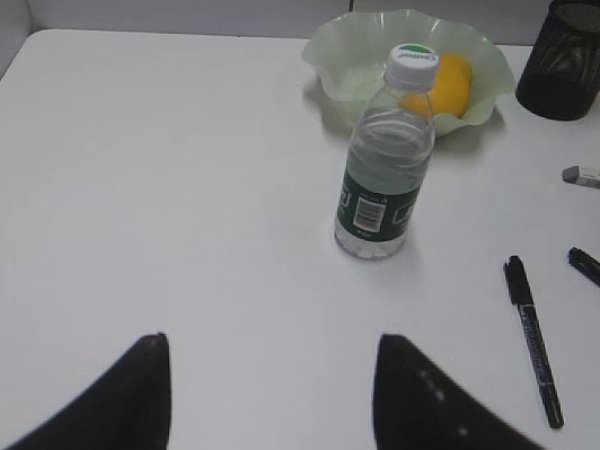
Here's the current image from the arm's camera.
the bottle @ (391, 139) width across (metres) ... 0.06
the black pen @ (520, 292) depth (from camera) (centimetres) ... 43
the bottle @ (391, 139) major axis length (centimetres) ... 17
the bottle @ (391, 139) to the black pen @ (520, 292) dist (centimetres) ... 17
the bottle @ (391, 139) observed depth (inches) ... 15
